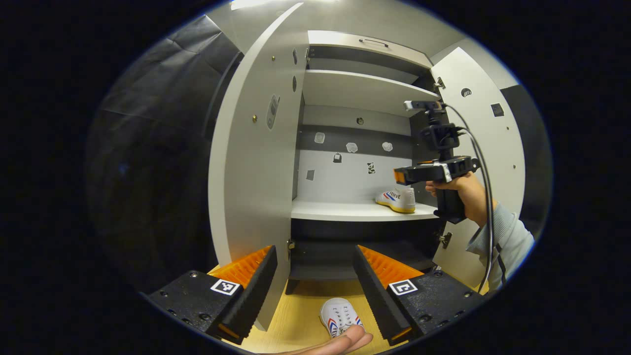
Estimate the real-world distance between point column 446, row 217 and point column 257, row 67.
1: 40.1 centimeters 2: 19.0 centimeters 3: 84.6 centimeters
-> 1
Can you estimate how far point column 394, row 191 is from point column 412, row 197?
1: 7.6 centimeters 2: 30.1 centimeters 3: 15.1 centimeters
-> 1
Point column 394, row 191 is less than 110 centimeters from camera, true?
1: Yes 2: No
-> 1
